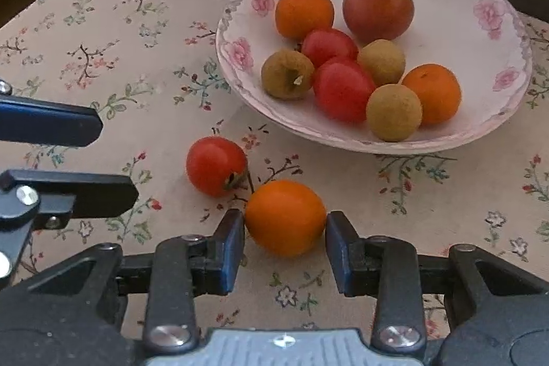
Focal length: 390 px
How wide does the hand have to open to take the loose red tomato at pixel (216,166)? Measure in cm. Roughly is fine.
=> 3
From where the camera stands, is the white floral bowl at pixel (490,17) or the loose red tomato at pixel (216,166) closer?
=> loose red tomato
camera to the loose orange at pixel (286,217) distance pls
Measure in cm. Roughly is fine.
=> 14
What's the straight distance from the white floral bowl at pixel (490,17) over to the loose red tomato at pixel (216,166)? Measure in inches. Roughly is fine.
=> 7
